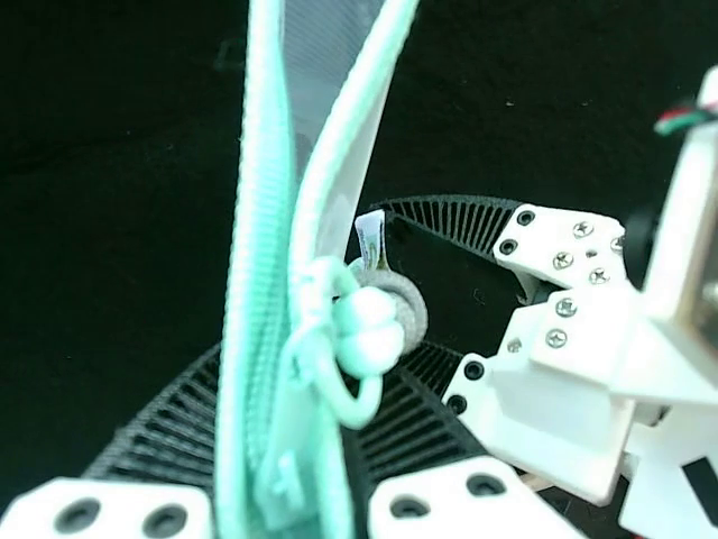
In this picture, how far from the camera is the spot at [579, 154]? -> 292mm
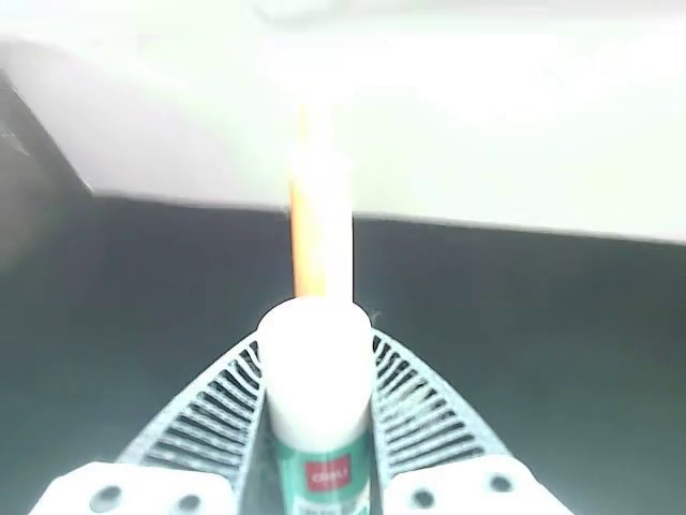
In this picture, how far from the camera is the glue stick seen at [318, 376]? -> 96mm
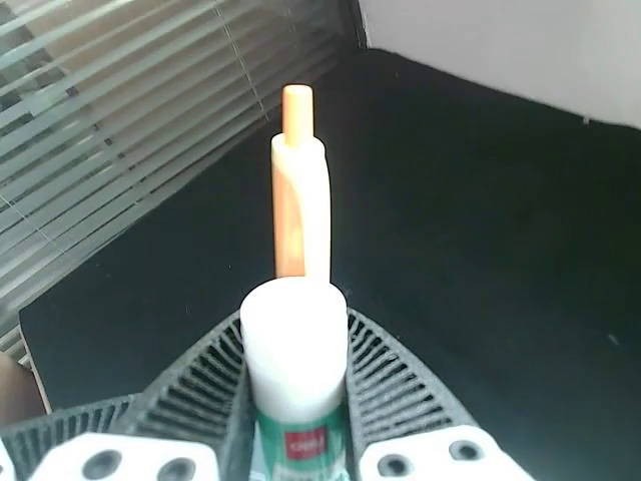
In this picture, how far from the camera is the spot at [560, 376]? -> 331mm
